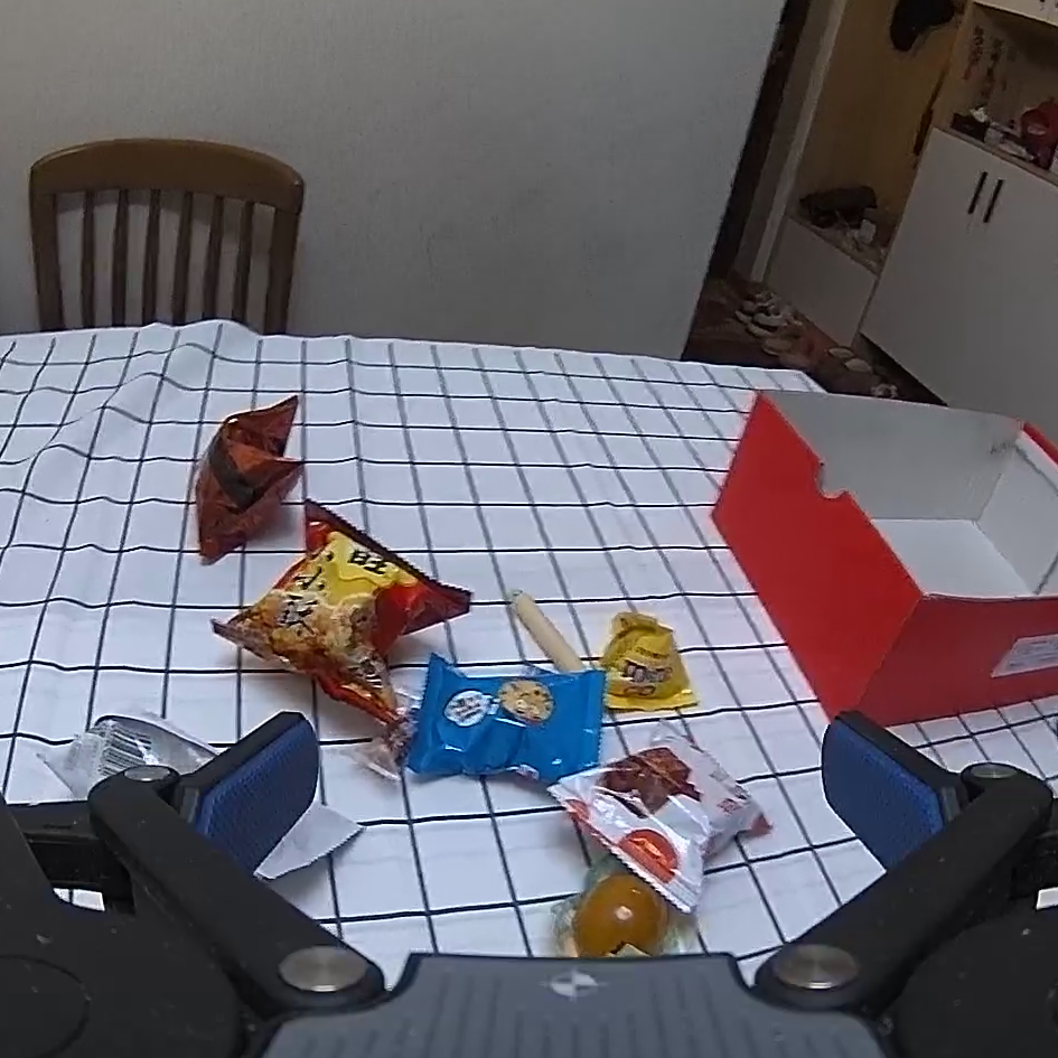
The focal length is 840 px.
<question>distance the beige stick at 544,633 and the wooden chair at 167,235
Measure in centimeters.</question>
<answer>103.7 cm.</answer>
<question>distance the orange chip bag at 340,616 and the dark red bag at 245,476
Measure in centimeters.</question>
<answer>13.3 cm.</answer>
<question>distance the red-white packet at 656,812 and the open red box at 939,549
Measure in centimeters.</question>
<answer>41.0 cm.</answer>
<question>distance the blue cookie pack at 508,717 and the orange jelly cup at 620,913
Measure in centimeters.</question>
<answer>10.5 cm.</answer>
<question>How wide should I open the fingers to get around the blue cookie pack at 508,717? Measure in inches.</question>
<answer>2.0 in.</answer>
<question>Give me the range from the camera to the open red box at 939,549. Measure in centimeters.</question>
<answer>63.8 cm.</answer>
